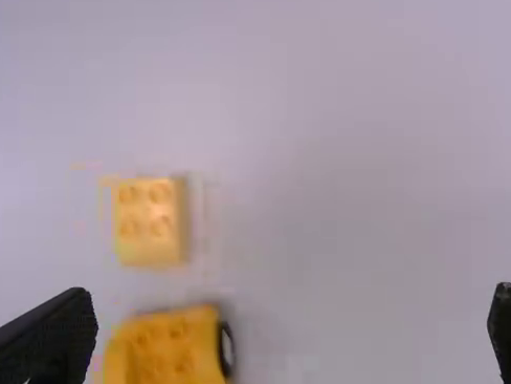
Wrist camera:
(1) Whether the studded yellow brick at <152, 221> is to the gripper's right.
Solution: Nope
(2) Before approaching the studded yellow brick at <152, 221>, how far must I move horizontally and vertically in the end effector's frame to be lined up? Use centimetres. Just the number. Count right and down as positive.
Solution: -6.2, 3.3
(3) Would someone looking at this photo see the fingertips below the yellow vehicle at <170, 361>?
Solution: Nope
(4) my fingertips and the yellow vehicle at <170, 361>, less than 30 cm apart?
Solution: Yep
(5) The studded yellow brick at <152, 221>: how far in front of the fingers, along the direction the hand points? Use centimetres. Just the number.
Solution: 8.2
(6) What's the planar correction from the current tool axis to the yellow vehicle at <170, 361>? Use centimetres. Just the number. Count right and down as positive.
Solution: -5.3, 8.6
